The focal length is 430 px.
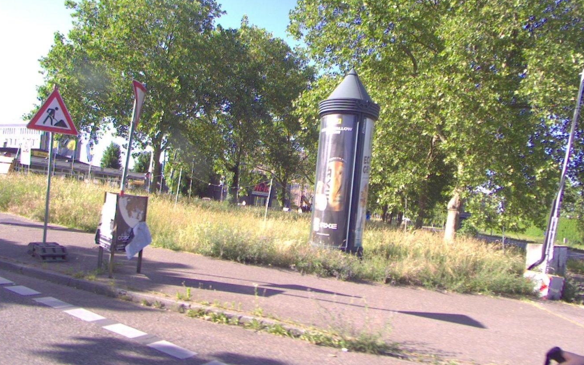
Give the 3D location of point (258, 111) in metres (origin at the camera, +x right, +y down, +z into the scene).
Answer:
(-2.50, -5.02, 32.39)

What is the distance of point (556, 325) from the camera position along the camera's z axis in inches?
324

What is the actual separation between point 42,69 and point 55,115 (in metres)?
26.9

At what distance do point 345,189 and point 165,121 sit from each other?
59.9 ft

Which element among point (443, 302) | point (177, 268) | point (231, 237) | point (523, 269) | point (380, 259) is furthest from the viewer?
point (523, 269)

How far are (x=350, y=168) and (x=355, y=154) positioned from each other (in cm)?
40

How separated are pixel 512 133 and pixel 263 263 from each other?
11848mm

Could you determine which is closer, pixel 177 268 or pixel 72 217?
pixel 177 268

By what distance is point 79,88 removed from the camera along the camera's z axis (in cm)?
2760

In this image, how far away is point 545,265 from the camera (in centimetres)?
1388

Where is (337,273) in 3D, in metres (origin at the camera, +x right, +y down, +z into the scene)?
(1.02, 1.97, 9.64)

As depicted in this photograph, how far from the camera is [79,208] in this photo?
11482 millimetres

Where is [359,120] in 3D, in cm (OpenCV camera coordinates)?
(180, -158, 1170)

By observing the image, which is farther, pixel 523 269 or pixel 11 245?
pixel 523 269

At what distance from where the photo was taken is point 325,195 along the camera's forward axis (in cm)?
1178

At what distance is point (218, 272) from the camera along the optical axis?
27.2 feet

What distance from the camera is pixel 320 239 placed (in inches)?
438

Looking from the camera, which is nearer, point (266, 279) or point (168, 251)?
point (266, 279)

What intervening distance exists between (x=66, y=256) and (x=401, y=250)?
27.1ft

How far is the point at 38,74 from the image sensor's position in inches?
1186

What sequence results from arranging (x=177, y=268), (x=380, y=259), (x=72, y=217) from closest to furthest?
(x=177, y=268), (x=380, y=259), (x=72, y=217)

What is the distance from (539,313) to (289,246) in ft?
18.4

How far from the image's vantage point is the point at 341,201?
1159 cm
